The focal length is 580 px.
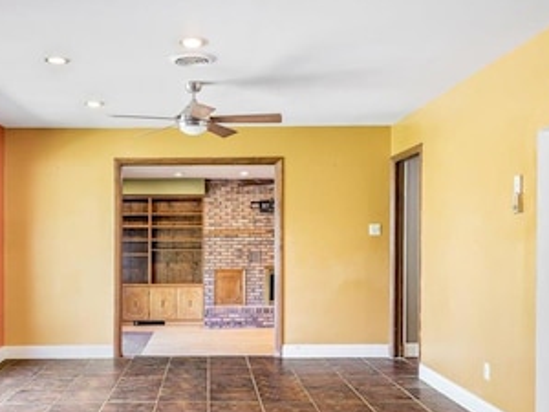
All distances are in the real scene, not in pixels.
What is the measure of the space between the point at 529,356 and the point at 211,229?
7374 millimetres

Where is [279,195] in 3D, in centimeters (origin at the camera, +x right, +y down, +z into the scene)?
(3, -11, 650)

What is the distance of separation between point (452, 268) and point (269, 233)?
580cm

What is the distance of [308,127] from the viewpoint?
6537mm

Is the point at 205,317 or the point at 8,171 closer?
the point at 8,171

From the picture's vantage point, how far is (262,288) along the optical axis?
10532mm

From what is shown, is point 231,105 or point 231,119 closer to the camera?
point 231,119

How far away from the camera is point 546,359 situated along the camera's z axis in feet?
11.9

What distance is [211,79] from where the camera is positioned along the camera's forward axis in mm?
4473

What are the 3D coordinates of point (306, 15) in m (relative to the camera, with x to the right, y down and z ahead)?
(0.16, -1.04, 3.28)

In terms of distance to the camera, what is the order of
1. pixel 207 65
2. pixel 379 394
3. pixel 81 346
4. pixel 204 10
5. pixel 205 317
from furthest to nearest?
pixel 205 317 > pixel 81 346 > pixel 379 394 > pixel 207 65 > pixel 204 10

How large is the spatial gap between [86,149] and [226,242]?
4.60 m

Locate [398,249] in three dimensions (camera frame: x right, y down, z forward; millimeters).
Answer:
(1345, 500, 6496)

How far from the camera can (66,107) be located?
5265mm

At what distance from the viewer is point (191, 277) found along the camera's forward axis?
1062 cm

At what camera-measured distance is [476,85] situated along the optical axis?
457cm

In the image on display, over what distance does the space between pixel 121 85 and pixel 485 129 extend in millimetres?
2780

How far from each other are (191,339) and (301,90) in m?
4.13

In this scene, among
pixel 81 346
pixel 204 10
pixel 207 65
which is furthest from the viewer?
pixel 81 346

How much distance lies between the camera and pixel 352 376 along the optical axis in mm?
5524

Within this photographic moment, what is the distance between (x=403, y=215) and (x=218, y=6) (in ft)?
13.4

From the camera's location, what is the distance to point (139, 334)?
8297 mm

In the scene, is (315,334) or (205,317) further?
(205,317)
